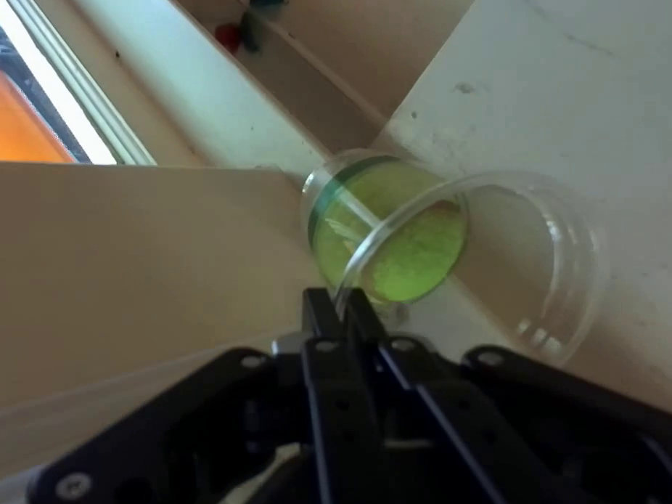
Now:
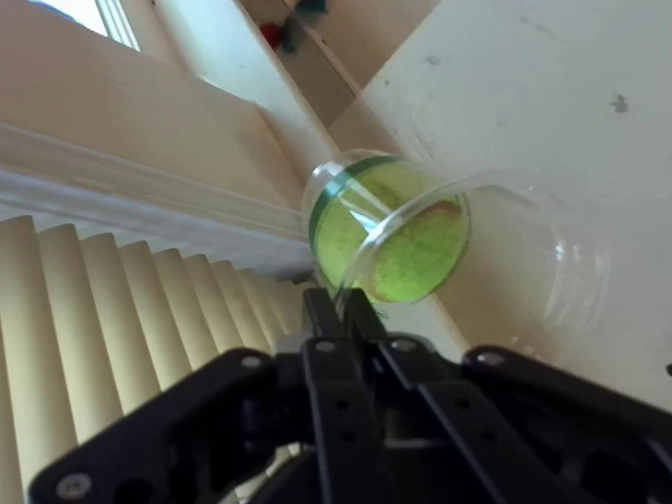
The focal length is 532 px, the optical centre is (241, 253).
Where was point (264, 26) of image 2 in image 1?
[222, 29]
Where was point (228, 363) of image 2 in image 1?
on the gripper
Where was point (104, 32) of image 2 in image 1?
[79, 107]
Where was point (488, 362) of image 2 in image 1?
on the gripper
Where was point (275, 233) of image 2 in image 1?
hidden
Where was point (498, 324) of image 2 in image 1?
[610, 372]
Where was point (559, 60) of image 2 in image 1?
[625, 82]
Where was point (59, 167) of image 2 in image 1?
hidden
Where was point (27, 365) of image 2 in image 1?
out of view
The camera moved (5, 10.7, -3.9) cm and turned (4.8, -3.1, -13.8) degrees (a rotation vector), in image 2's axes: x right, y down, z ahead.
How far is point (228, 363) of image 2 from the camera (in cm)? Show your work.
Same point in image 1: it moves with the camera, so can't triangulate
Depth ≈ 12.0 cm
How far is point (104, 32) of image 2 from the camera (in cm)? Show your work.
Same point in image 1: (79, 107)
Lens distortion: small
With the camera's turn undone = (79, 107) rotated by (-4.8, 3.1, 13.8) degrees = (146, 126)
Shift in y = 126 - 32 = 94 px
Pixels from centre = 126 - 253 = -127 px
Depth = (focal length × move down - pixels from centre × move ahead) / shift = (532 × 10.7 - (-127) × (-3.9)) / 94 = (5692.4 - 495.3) / 94 = 5197.1 / 94 = 55.3 cm
